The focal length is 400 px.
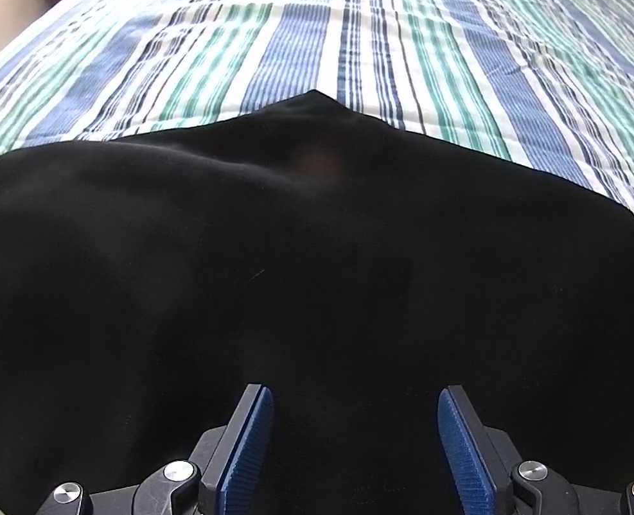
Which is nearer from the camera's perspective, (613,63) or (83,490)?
(83,490)

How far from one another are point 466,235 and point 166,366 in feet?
0.47

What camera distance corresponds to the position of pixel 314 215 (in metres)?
0.17

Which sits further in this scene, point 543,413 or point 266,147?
point 266,147

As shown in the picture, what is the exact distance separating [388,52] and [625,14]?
935mm

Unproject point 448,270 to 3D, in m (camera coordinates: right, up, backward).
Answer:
(0.057, -0.005, -0.167)

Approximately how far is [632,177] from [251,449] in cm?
36.1

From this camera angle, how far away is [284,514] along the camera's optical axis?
0.11 m

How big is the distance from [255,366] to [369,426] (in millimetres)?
47

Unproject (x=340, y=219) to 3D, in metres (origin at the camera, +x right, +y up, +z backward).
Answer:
(0.010, 0.017, -0.174)

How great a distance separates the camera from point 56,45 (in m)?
0.38

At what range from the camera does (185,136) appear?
0.673 ft

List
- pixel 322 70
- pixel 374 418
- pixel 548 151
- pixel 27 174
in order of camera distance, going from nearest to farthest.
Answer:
pixel 374 418 → pixel 27 174 → pixel 548 151 → pixel 322 70

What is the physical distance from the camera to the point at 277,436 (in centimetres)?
12.8

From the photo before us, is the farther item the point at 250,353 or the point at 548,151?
the point at 548,151

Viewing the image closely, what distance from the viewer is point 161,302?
5.75 inches

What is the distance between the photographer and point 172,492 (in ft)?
0.22

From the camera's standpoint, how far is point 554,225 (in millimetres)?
181

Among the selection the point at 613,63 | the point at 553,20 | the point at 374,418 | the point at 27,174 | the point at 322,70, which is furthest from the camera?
the point at 553,20

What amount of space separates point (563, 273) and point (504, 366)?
61 millimetres

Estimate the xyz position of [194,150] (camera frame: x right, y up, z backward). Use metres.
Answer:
(-0.065, 0.057, -0.200)

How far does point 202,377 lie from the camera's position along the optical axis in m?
0.14

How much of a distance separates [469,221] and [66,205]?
0.19 metres
